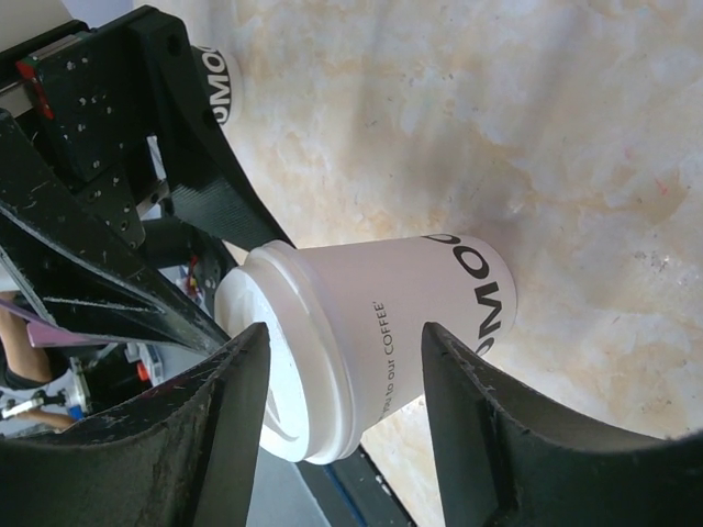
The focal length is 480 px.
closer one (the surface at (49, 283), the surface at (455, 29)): The surface at (49, 283)
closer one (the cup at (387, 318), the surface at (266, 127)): The cup at (387, 318)
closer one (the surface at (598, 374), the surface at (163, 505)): The surface at (163, 505)
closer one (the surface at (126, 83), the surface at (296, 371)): The surface at (296, 371)
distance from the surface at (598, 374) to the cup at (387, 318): 10 cm
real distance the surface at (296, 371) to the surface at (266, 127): 29 cm
